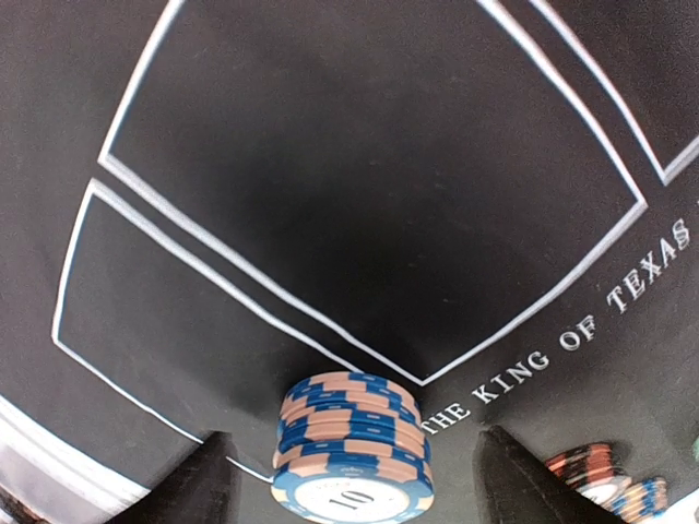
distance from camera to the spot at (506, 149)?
Approximately 61mm.
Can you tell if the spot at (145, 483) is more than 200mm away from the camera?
No.
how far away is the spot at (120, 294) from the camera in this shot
Approximately 86mm.
